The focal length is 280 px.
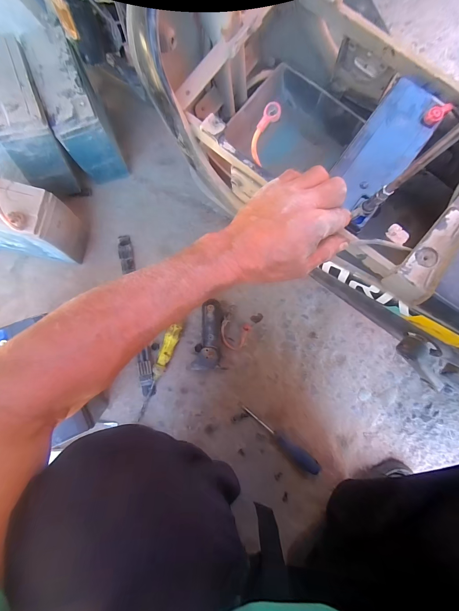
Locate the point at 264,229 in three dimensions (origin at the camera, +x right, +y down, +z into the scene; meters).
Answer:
(0.032, -0.070, 0.253)

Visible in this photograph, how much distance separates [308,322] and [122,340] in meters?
0.434

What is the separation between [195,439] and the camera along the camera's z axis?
0.536 m

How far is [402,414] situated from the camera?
0.558 metres

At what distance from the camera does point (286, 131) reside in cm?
49.9

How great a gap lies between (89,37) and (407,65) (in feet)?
1.472

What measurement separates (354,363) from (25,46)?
79.8 cm

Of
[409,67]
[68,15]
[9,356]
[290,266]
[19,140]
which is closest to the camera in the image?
[9,356]

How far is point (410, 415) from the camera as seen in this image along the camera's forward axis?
0.559 meters

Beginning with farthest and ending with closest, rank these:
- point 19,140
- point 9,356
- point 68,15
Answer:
point 19,140
point 68,15
point 9,356

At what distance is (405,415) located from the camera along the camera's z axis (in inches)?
21.95

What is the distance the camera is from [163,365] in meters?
0.531

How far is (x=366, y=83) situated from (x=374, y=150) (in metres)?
0.164

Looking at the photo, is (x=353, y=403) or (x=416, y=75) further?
(x=353, y=403)

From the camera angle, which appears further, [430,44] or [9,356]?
[430,44]

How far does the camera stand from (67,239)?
48.2 cm

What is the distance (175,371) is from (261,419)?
0.192m

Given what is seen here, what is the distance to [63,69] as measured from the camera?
443 mm

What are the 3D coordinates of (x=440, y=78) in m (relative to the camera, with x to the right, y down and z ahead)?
(0.240, -0.258, 0.312)

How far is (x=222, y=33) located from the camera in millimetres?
319

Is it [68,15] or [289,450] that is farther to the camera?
[289,450]

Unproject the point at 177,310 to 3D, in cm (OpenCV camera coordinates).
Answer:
(-4.5, 0.4, 24.3)

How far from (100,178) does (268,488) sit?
2.304 ft
